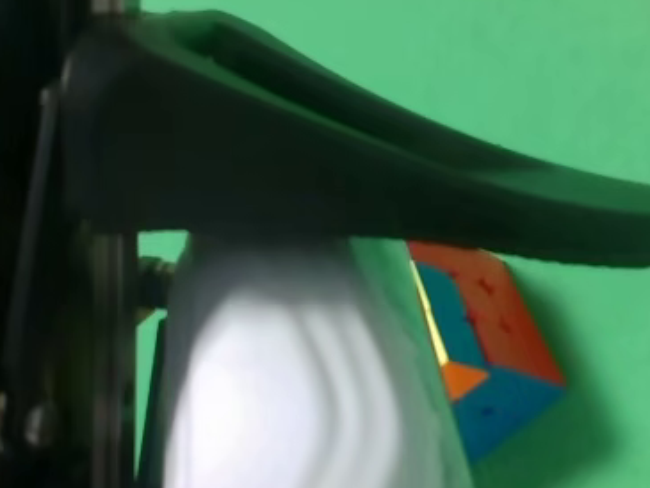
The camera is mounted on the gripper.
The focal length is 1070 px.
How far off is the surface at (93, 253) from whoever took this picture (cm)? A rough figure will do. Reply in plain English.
The surface at (93, 253) sits 13 cm from the camera.

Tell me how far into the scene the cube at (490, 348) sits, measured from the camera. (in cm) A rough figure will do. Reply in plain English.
The camera sees the cube at (490, 348) at a depth of 32 cm.

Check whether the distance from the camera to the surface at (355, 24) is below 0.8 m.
yes

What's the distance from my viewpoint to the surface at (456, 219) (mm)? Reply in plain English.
The distance from the camera to the surface at (456, 219) is 121 mm.

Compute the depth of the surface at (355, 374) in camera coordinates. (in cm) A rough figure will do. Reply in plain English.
Looking through the camera, the surface at (355, 374) is about 11 cm away.

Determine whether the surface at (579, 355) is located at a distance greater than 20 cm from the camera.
yes

